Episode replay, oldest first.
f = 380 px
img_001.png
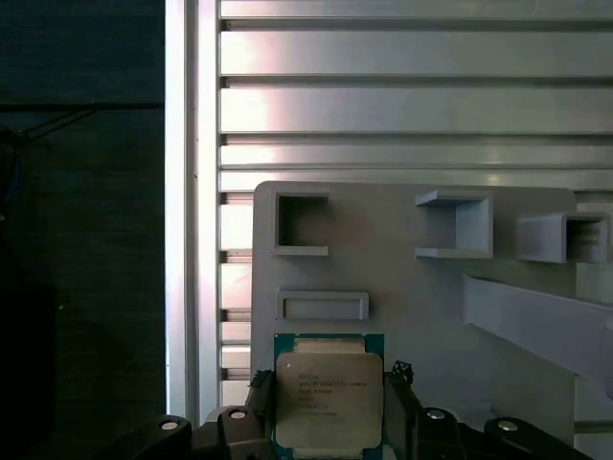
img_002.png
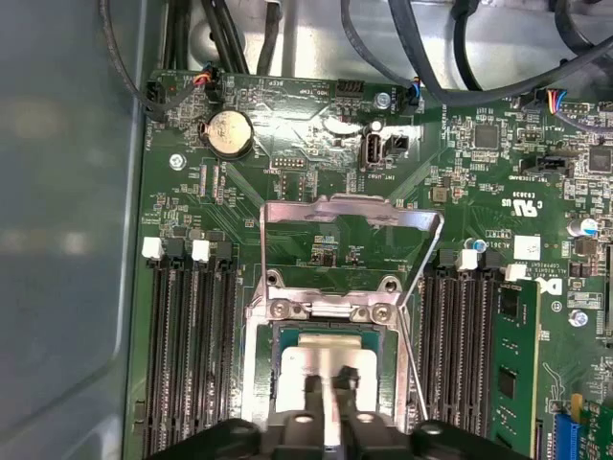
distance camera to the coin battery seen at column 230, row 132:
17 cm
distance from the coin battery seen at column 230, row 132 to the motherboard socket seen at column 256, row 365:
11 cm
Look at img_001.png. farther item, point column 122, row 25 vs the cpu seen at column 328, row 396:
point column 122, row 25
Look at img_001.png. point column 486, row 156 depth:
26 cm
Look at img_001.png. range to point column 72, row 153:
109 cm
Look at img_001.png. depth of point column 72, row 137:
109 cm
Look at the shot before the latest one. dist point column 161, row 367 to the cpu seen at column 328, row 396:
106 cm
